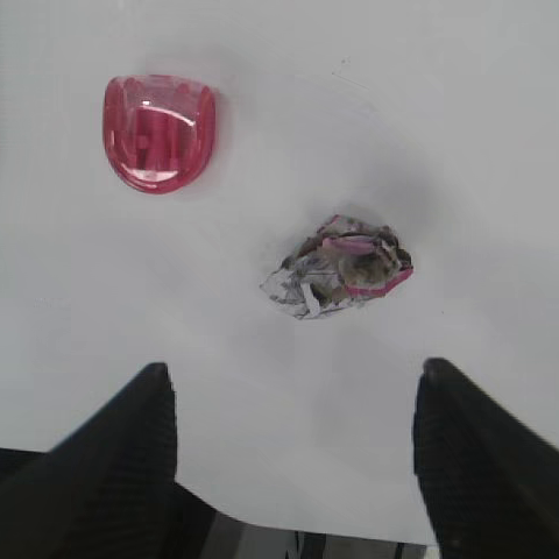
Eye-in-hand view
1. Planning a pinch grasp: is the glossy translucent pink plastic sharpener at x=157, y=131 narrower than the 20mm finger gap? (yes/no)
no
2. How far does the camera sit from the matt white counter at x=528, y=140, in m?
0.20m
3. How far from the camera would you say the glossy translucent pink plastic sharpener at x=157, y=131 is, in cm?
20cm
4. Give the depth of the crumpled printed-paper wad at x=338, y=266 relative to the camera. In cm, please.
20cm
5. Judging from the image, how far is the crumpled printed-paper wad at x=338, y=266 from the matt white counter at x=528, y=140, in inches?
3in
